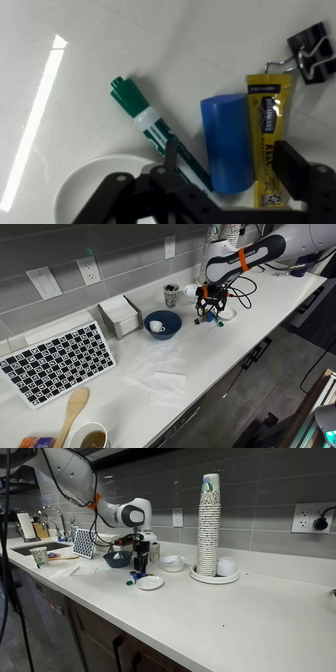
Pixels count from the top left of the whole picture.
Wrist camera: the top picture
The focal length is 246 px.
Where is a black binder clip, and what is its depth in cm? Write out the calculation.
Location: (316, 53)
Endpoints: (289, 37), (312, 84)
Apparent span = sqrt((312 - 289)^2 + (84 - 37)^2) = 52 px
Real span: about 3.2 cm
Depth = focal length * real span / apparent span = 246 * 3.2 / 52 = 15.1 cm
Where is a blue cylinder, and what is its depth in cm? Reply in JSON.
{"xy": [227, 144], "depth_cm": 14.9}
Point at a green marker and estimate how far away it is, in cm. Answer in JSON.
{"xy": [133, 97], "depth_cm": 16.4}
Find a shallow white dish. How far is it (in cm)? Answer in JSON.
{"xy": [77, 188], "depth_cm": 19.5}
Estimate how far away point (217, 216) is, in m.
0.082
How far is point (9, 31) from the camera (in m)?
0.176
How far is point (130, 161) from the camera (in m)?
0.180
